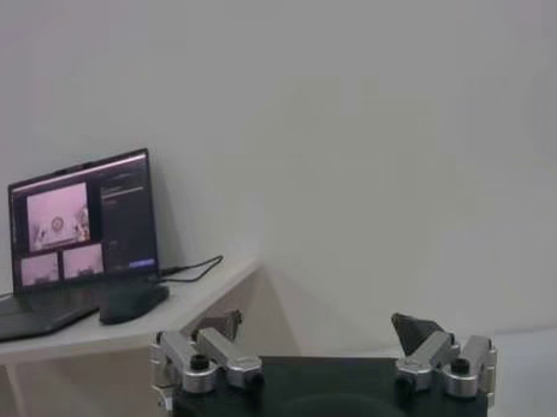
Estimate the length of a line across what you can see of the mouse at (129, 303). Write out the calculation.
Actual span ≈ 8.9 cm
Edges: (100, 314), (167, 291)
Apparent span = √((167 − 100)² + (314 − 291)²) = 71 px
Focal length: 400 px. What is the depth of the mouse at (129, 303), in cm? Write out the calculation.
Distance = focal length × actual span / apparent span = 400 × 8.9 / 71 = 50.1 cm
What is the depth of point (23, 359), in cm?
46.8
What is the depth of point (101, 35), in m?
0.767
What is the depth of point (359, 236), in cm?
71.3
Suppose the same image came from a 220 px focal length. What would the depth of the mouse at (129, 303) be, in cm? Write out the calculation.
Distance = focal length × actual span / apparent span = 220 × 8.9 / 71 = 27.6 cm
